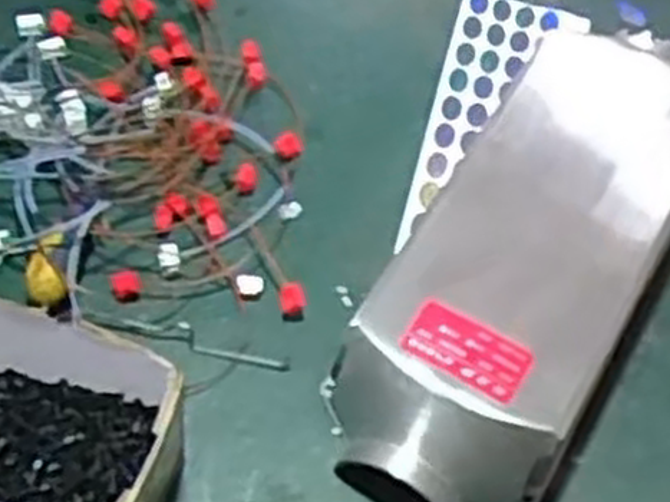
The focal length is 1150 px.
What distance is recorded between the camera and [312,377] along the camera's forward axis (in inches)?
26.90

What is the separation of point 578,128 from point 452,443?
23.2cm

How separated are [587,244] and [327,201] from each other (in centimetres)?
17.7

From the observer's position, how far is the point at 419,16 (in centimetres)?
87.9

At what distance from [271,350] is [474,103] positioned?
9.84 inches

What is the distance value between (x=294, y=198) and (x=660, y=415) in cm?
26.6

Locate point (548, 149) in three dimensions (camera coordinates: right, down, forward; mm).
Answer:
(131, -62, 712)

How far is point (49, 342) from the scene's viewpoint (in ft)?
1.960

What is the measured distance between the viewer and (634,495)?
2.169ft

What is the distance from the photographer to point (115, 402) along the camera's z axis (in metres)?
0.622

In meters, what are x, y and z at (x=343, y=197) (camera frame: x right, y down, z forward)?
(0.006, -0.036, 0.763)

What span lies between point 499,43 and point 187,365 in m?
0.348

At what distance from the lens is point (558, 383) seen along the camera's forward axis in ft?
2.048

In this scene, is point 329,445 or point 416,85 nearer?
point 329,445

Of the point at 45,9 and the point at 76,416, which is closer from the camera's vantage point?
the point at 76,416

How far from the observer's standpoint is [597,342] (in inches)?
25.35

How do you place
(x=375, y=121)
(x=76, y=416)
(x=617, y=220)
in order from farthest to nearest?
(x=375, y=121) → (x=617, y=220) → (x=76, y=416)

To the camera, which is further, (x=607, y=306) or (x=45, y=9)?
(x=45, y=9)

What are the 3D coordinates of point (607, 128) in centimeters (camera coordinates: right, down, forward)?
(17.1, -7.7, 72.8)

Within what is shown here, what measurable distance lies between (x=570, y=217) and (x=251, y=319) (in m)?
0.201

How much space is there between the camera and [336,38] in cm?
84.8

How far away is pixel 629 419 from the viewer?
0.683m

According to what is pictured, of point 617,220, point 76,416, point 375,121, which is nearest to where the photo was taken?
point 76,416
